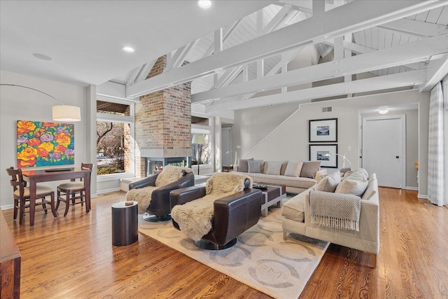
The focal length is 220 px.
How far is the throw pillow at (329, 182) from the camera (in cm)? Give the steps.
Opposite edges: (314, 189), (341, 177)
Physical size ≈ 37.2 cm
Size in the image = √((341 − 314)² + (189 − 177)²) = 30 px
Distance from the camera = focal length × physical size / size in the image = 220 × 37.2 / 30 = 272.8 cm
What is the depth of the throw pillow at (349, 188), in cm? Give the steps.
Opposite edges: (337, 185), (366, 189)
Physical size ≈ 33.4 cm
Size in the image = √((366 − 337)² + (189 − 185)²) = 29 px
Distance from the camera = focal length × physical size / size in the image = 220 × 33.4 / 29 = 253.4 cm
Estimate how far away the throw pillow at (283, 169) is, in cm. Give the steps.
Opposite edges: (285, 161), (281, 175)
Physical size ≈ 38.8 cm
Size in the image = √((285 − 281)² + (175 − 161)²) = 15 px
Distance from the camera = focal length × physical size / size in the image = 220 × 38.8 / 15 = 569.1 cm
